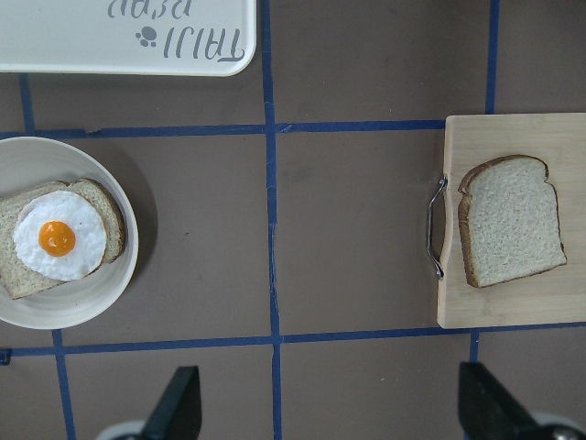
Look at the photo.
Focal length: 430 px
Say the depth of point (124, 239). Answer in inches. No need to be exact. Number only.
17

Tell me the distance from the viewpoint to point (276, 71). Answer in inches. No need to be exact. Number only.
17

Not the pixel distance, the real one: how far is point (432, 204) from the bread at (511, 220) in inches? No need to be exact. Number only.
3

